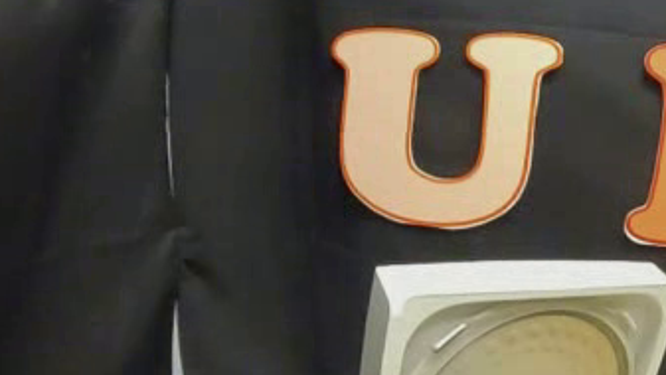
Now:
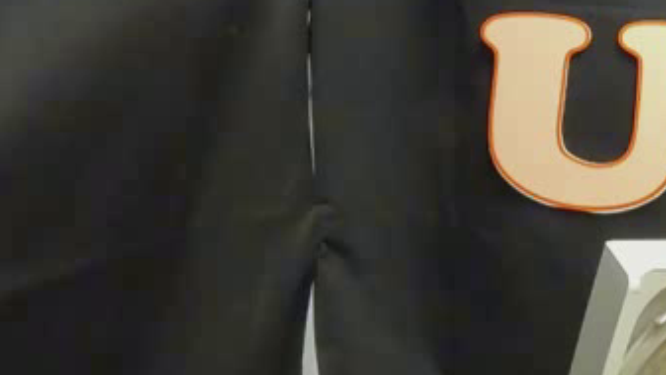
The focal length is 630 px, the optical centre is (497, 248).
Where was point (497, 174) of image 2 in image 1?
[348, 192]
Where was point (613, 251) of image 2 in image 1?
[382, 278]
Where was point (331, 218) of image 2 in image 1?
[189, 240]
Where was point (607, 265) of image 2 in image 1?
[376, 292]
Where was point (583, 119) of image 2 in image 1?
[432, 134]
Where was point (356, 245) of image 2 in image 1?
[217, 266]
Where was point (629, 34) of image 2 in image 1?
[477, 47]
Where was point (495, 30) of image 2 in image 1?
[345, 47]
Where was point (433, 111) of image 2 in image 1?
[291, 129]
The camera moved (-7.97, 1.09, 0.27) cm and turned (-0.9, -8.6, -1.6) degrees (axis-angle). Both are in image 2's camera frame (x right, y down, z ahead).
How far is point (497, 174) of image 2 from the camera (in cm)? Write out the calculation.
Match in image 1: (348, 192)
Lens distortion: too large to triangulate
Depth by eye ~ 91.9 cm
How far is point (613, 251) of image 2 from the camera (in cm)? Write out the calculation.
Match in image 1: (382, 278)
Lens distortion: small
Corrected for the turn = (382, 278) rotated by (0.9, 8.6, 1.6) degrees = (477, 266)
Parallax in x = 477 - 613 = -136 px
Pixels from centre = 477 - 497 = -20 px
Depth = (focal length * move right - pixels from centre * move ahead) / parallax = (630 * (-7.97) - (-20) * 0.27) / (-136) = (-5021.1 - (-5.4)) / (-136) = -5015.7 / (-136) = 36.9 cm
